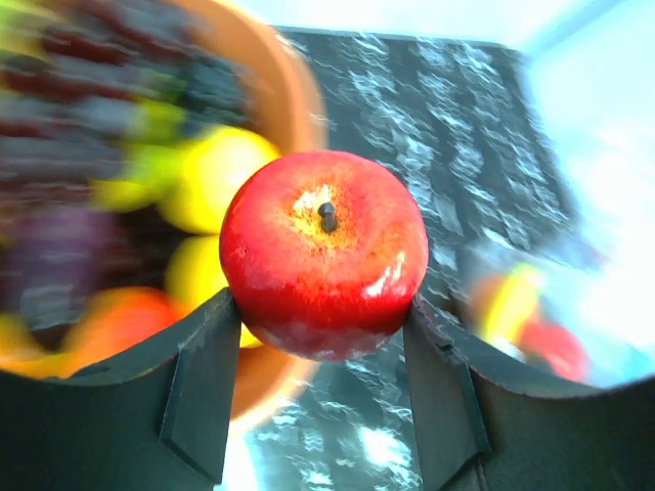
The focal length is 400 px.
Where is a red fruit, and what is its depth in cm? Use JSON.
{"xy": [321, 292], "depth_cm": 11.7}
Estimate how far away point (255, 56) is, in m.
0.289
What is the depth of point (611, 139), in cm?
71.2
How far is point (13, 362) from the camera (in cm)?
21.8
